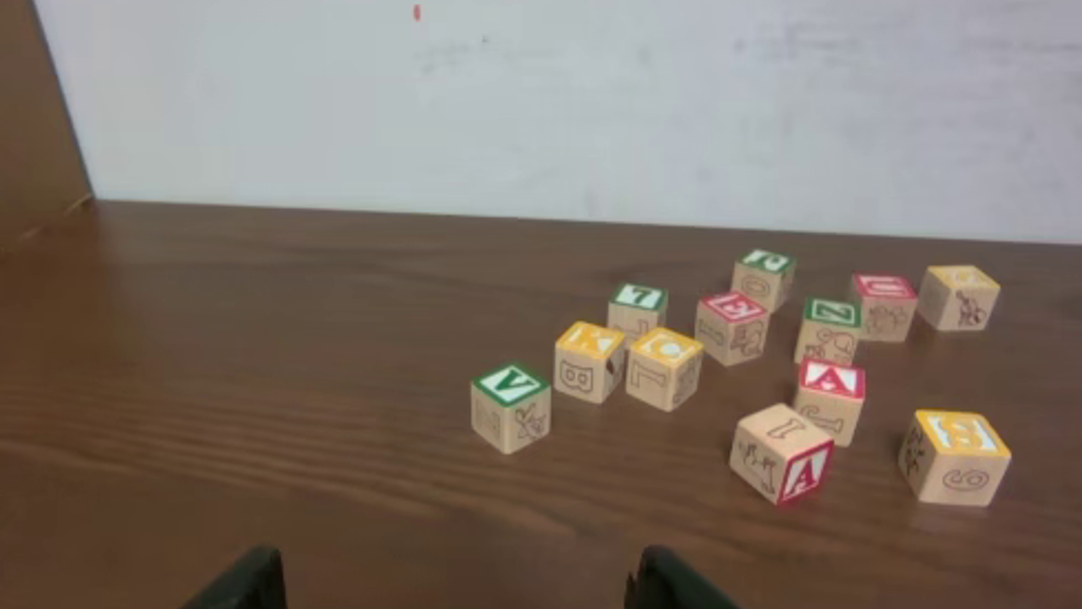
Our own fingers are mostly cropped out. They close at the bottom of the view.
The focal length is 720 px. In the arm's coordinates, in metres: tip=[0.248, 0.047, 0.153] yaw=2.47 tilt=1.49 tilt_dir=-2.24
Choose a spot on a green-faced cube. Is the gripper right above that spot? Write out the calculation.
Green-faced cube: pixel (507, 390)
Spot straight below the gripper: below the image
Offset right in the image ≈ 0.023 m
Offset up in the image ≈ 0.229 m
Image right, in the arm's axes = (cos(yaw), sin(yaw)) = (cos(2.47), sin(2.47)) = (-0.783, 0.622)
Image up, in the arm's axes = (-sin(yaw), cos(yaw)) = (-0.622, -0.783)
Move = offset right × image right + offset up × image up = 0.023 × (-0.783, 0.622) + 0.229 × (-0.622, -0.783) = (-0.160, -0.165) m
Target = tip + move = (0.248, 0.047) + (-0.160, -0.165) = (0.088, -0.118) m
Distance to move = √((-0.160)² + (-0.165)²) = 0.230 m
Lined up (within 0.02 m)? 0.230 ≥ 0.02, so no
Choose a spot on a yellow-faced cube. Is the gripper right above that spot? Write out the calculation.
Yellow-faced cube: pixel (664, 353)
Spot straight below the gripper: below the image
Offset right in the image ≈ 0.109 m
Offset up in the image ≈ 0.259 m
Image right, in the arm's axes = (cos(yaw), sin(yaw)) = (cos(2.47), sin(2.47)) = (-0.783, 0.622)
Image up, in the arm's axes = (-sin(yaw), cos(yaw)) = (-0.622, -0.783)
Move = offset right × image right + offset up × image up = 0.109 × (-0.783, 0.622) + 0.259 × (-0.622, -0.783) = (-0.246, -0.135) m
Target = tip + move = (0.248, 0.047) + (-0.246, -0.135) = (0.002, -0.088) m
Distance to move = √((-0.246)² + (-0.135)²) = 0.281 m
Lined up (within 0.02 m)? 0.281 ≥ 0.02, so no
